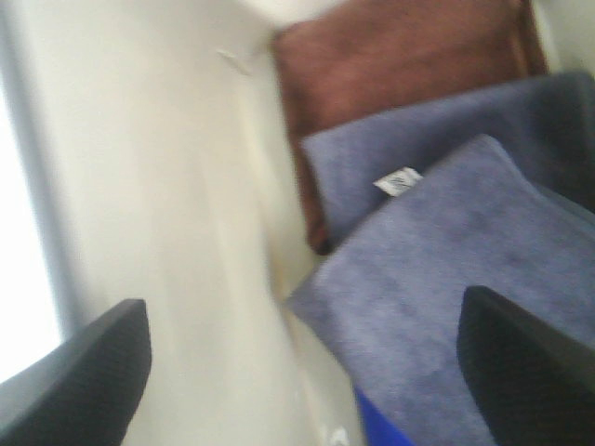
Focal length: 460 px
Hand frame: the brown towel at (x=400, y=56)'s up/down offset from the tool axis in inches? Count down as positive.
-2.2
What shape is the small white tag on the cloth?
The tag looks roughly rectangular.
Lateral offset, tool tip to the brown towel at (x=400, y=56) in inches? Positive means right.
+2.8
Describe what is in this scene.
Brown and grey-blue cloths lie next to a pale, cream-colored surface, with a small white tag showing and a bit of bright blue near the bottom. Two dark, blurry gripper fingers reach in from the lower corners.
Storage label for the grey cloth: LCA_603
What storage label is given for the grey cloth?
The storage label for the grey cloth is LCA_603.
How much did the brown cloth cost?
Can't tell from the photo.
